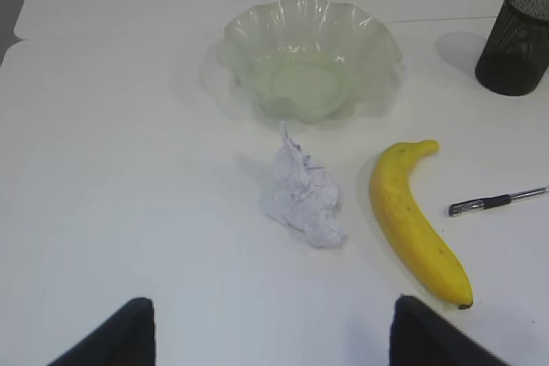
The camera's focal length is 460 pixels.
Q: which way to nudge the arm for the banana, left or right
A: Right.
Q: Does the TCP fall short of the banana after 200 millimeters along its heading? (yes/no)
A: Yes.
